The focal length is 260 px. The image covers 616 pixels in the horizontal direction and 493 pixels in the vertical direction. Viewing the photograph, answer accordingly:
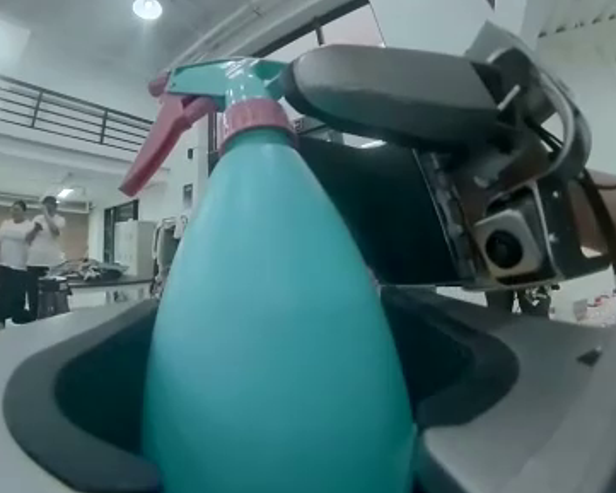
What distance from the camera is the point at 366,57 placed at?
7.6cm

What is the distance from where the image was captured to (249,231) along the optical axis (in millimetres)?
63

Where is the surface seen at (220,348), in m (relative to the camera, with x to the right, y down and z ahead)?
(-0.019, 0.024, 0.057)

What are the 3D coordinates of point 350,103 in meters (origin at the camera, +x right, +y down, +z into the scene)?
(0.016, -0.047, 0.077)

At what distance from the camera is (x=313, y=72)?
7.6 centimetres

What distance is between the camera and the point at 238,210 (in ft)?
0.213

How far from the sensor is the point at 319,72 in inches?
2.98

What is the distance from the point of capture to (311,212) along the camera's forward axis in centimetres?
6.9

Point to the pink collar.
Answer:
(251,111)

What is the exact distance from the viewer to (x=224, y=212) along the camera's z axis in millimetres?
66

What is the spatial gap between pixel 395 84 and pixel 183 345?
100 millimetres

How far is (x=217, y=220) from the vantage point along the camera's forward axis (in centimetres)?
6.5

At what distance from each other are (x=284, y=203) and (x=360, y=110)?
0.044 m

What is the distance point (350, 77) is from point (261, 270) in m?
0.068
